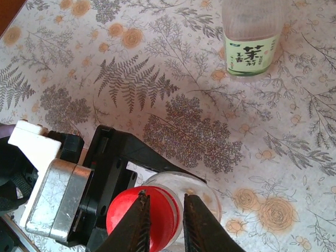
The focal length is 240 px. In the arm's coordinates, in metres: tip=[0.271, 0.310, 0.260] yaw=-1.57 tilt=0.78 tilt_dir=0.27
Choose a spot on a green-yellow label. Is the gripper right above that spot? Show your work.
Green-yellow label: at (251, 56)
Where the gripper would land: (172, 206)
Gap right in the image ≈ 0.061 m
Gap up in the image ≈ 0.156 m
Image right, in the arm's axes = (cos(yaw), sin(yaw)) = (cos(-1.57), sin(-1.57)) = (0.001, -1.000)
Image up, in the arm's axes = (-sin(yaw), cos(yaw)) = (1.000, 0.001)
Move = gap right × image right + gap up × image up = 0.061 × (0.001, -1.000) + 0.156 × (1.000, 0.001) = (0.156, -0.061) m
Goal = tip + move = (0.271, 0.310) + (0.156, -0.061) = (0.427, 0.249) m
Length of the move = √(0.156² + (-0.061)²) = 0.168 m
Lined up (within 0.02 m)? 0.168 ≥ 0.02, so no
